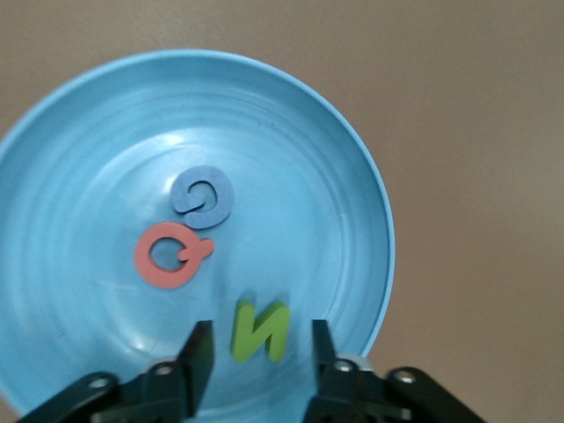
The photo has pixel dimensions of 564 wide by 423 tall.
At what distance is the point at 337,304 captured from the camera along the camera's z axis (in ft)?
0.650

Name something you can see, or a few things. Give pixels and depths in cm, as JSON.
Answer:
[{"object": "mid-blue round plate", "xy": [79, 150], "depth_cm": 15.8}]

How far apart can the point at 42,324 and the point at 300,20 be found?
206mm

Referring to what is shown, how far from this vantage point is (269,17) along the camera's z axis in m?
0.190

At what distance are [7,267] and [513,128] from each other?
0.315 m

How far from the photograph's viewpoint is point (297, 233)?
195 mm

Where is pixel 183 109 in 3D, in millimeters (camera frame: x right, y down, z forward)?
(-50, -52, 171)

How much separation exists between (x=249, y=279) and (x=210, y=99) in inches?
3.85

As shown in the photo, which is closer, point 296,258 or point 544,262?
point 296,258

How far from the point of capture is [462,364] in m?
0.242

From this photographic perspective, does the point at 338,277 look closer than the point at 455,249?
Yes

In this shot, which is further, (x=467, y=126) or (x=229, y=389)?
(x=467, y=126)

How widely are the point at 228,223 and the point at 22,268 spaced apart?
0.313ft

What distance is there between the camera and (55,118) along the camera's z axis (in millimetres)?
144

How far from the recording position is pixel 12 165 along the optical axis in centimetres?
14.0

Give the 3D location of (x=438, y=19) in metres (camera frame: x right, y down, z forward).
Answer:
(0.102, -0.127, 0.222)

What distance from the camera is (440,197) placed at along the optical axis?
0.229 meters

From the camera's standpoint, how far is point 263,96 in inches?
6.92
